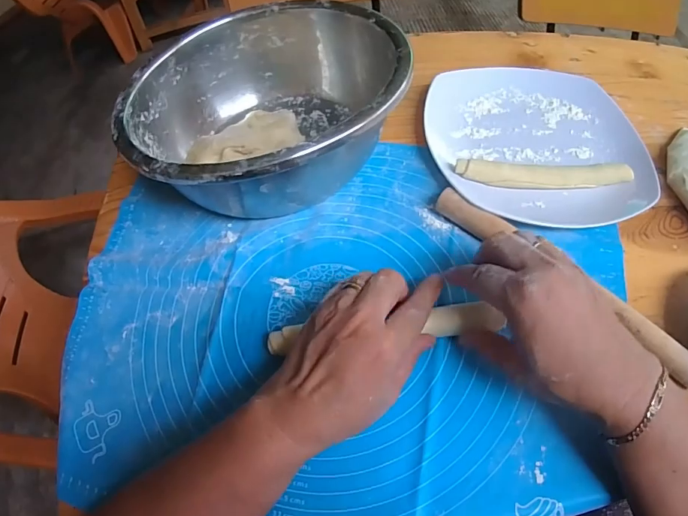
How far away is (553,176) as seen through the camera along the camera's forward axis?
391 millimetres

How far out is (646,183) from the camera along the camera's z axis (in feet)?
1.281

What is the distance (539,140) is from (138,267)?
0.412 m

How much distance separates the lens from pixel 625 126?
0.432 m

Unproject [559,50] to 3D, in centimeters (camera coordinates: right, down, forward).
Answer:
(28.7, -29.3, 53.9)

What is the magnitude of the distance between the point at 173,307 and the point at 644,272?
416 millimetres

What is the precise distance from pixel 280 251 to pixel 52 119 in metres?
1.947

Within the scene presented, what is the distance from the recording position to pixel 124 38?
1.727 metres

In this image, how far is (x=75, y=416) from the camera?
1.091 ft

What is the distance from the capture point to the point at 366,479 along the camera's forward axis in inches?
11.37

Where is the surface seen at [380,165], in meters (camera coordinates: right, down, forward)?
(0.035, -0.090, 0.442)

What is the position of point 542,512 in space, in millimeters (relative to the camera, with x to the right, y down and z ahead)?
(137, 174, 262)

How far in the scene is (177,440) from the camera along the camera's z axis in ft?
1.044

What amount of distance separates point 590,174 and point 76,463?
52.4 cm

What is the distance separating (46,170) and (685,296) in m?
2.054

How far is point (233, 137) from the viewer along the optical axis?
0.416 meters

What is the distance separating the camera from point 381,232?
400mm
